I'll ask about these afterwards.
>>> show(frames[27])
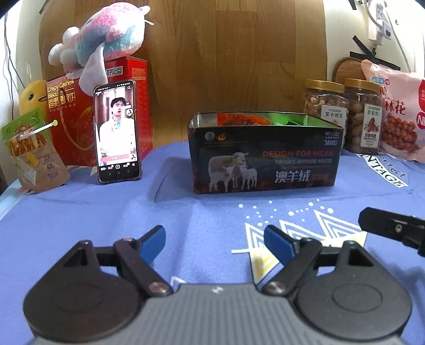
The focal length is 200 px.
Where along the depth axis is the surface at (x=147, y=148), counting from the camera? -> 38.9 centimetres
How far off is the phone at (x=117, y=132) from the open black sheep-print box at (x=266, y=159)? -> 22.3 centimetres
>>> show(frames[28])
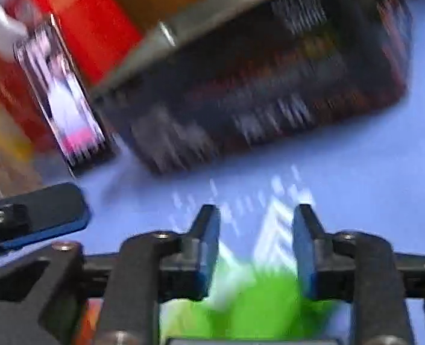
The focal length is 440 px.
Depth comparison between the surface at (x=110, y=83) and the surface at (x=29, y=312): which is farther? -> the surface at (x=110, y=83)
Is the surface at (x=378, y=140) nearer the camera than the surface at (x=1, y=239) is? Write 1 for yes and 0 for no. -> 0
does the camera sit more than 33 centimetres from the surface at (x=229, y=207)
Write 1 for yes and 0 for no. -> 0
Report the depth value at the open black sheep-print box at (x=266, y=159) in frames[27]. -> 23.0 centimetres
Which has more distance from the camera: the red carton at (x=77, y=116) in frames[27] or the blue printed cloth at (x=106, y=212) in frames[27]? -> the red carton
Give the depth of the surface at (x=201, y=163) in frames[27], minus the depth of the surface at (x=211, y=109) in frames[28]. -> -4.5 centimetres
